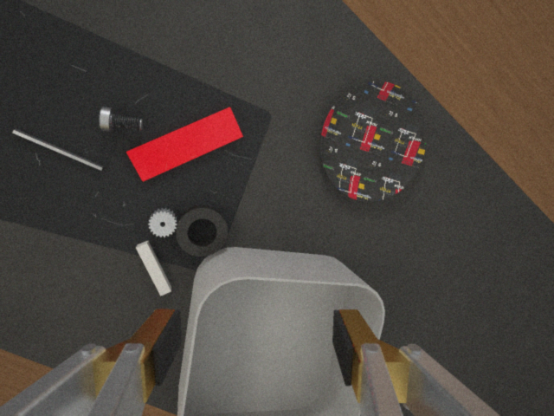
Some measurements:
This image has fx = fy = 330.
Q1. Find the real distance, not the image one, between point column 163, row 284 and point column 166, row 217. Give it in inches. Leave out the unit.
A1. 3.2

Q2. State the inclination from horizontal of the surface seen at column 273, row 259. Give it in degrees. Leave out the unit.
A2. 90

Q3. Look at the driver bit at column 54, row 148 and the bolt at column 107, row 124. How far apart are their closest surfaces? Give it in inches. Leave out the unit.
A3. 1.4

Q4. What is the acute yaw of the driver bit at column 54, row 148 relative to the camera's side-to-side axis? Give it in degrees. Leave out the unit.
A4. 27

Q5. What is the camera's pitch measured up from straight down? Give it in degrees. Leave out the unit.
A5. 19

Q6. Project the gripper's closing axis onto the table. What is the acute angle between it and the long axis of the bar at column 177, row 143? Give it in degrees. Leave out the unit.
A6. 24

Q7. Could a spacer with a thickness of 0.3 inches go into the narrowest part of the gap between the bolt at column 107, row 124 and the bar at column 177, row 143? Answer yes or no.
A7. yes

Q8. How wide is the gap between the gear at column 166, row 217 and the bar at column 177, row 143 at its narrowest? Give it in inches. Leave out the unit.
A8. 1.3

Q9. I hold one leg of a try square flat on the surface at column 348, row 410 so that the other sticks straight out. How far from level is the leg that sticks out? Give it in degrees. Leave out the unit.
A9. 0

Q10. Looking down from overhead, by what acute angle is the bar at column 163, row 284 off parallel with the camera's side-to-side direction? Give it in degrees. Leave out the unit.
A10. 70

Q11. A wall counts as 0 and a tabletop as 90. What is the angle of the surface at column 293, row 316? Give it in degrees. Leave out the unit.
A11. 90

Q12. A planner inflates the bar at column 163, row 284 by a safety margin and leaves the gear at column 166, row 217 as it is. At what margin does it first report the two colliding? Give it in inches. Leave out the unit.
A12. 0.6

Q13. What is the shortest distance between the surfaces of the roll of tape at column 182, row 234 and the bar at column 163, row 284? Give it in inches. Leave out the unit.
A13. 1.2

